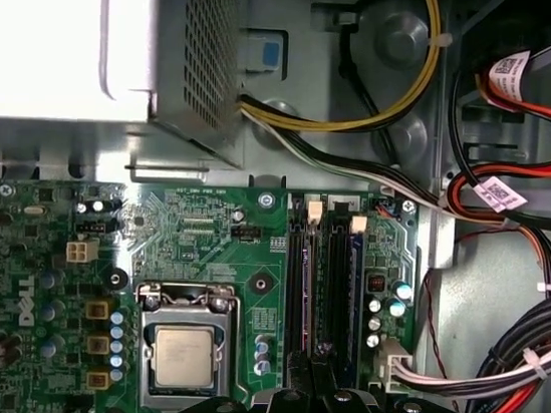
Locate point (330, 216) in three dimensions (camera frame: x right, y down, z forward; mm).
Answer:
(28, 5, 200)

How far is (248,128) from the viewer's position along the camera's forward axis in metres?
0.213

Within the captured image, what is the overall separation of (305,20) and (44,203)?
0.548ft

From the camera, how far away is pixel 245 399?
0.205 meters

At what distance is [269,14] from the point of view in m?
0.212

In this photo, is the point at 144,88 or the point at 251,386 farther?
the point at 251,386

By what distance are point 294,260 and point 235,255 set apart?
31 mm

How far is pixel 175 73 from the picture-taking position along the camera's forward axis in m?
0.074

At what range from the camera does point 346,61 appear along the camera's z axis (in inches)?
8.31

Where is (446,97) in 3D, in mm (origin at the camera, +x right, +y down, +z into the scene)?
(90, -58, 207)

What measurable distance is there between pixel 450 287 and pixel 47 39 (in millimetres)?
221

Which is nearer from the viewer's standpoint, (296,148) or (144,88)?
(144,88)

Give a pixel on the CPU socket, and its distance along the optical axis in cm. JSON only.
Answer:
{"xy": [189, 353], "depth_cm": 20.2}

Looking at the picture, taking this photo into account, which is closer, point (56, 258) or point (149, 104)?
point (149, 104)

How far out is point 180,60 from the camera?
0.257 feet

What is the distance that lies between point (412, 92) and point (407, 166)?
5.7 cm

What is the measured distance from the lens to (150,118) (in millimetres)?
64

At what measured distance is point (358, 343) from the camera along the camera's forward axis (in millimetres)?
193
